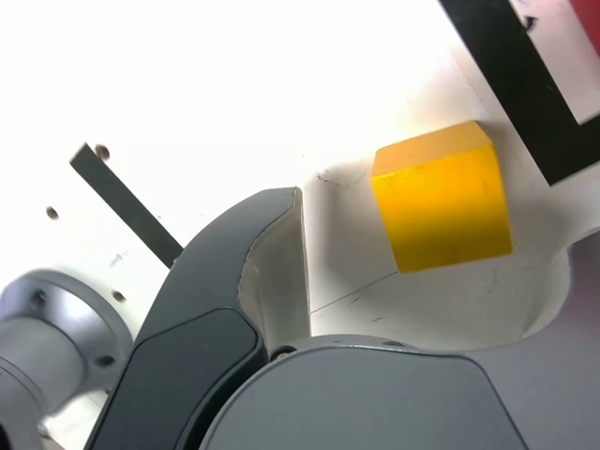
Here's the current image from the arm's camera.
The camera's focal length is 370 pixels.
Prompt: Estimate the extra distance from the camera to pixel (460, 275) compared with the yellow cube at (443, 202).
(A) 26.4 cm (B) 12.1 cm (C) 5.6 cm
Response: (C) 5.6 cm

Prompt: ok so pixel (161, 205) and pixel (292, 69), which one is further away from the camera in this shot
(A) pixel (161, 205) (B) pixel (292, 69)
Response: (A) pixel (161, 205)

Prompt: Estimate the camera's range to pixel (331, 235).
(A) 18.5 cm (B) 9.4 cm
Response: (A) 18.5 cm

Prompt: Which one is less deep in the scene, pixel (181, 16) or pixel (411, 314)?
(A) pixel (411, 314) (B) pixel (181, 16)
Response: (B) pixel (181, 16)

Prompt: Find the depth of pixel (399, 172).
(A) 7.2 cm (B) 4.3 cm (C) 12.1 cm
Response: (C) 12.1 cm

